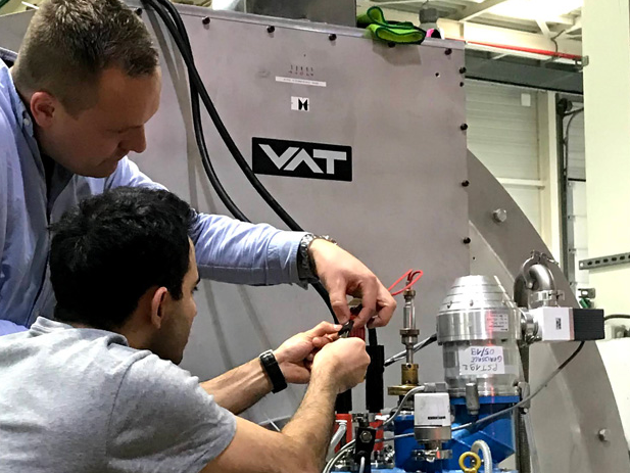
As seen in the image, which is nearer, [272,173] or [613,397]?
[272,173]

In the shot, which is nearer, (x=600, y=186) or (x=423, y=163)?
(x=423, y=163)

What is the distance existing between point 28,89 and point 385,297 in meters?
0.65

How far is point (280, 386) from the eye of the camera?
1.51 metres

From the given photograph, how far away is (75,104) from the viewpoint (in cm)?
133

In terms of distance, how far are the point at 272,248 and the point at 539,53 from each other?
5029mm

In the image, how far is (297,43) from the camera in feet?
6.10

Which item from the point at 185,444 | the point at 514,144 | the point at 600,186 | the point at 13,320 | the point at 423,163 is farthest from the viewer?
the point at 514,144

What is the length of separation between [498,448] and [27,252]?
811 millimetres

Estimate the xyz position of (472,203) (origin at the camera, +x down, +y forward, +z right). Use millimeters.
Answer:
(-71, 2093, 340)

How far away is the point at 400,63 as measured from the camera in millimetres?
1959

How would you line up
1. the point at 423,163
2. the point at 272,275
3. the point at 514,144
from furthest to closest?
the point at 514,144
the point at 423,163
the point at 272,275

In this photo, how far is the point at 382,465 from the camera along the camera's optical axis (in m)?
1.55

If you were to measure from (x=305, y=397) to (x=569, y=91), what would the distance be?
619cm

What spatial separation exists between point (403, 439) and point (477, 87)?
20.3ft

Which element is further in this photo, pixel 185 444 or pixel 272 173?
pixel 272 173

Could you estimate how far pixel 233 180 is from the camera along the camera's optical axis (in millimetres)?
1788

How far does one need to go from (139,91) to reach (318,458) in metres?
0.57

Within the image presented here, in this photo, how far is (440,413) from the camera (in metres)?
1.46

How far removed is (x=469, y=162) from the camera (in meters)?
2.07

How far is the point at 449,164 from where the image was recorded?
199 cm

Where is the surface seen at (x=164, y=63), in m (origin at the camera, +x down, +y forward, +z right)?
(-0.32, 1.74, -0.28)

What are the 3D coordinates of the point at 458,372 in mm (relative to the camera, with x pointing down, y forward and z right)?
(219, 1550, 231)
